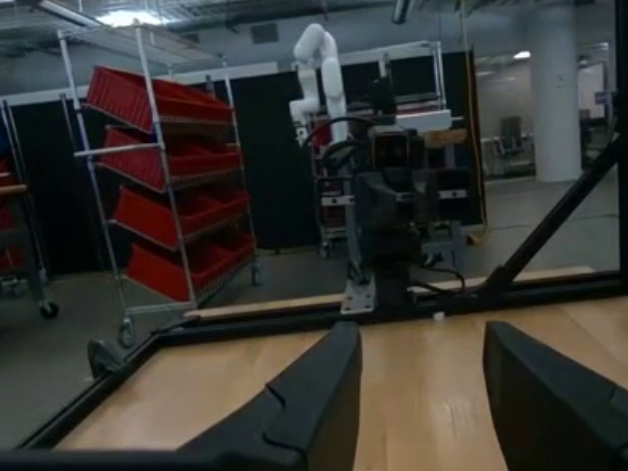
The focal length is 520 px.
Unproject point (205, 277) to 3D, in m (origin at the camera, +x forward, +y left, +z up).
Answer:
(3.081, 0.614, -0.247)

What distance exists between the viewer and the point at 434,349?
25.14 inches

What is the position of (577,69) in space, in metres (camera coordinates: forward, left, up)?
(5.419, -2.922, 1.850)

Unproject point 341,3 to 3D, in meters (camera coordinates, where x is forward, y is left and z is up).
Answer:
(5.341, -0.291, 2.361)

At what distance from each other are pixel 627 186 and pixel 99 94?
2.763 meters

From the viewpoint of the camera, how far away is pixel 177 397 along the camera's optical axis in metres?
0.627

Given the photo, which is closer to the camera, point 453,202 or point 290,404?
point 290,404

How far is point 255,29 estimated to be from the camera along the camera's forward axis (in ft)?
18.317

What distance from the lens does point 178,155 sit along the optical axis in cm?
304.3

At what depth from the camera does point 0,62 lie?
5.562 metres

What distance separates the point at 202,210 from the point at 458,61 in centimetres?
258.8

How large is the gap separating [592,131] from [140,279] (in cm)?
504.7

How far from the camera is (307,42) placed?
2615mm

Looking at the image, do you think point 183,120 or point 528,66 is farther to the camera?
point 528,66

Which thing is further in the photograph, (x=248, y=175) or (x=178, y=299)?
(x=248, y=175)

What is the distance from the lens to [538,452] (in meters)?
0.076

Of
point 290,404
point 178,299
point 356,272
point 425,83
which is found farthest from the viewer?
point 425,83

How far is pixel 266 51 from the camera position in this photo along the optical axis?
5.582 meters

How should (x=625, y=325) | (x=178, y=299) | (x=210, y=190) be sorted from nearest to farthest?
(x=625, y=325)
(x=178, y=299)
(x=210, y=190)

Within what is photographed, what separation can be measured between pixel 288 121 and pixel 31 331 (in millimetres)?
2385

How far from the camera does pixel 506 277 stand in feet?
2.436

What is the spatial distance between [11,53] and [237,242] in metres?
3.589

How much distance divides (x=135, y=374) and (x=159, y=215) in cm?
228.1
